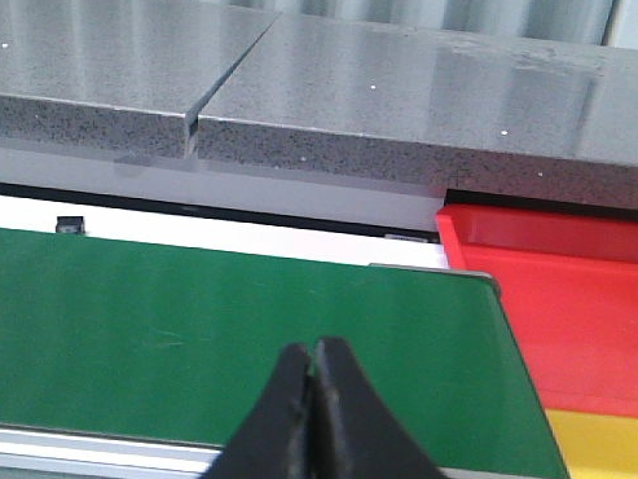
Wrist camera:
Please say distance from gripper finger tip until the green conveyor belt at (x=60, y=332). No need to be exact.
I'd put it at 22 cm.
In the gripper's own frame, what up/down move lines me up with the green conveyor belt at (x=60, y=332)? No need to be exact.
Move 8 cm down.
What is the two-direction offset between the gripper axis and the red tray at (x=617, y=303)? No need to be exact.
The gripper should go 23 cm right and 17 cm down.
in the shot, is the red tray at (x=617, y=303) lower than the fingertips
No.
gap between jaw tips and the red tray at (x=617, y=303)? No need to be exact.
Roughly 45 cm.
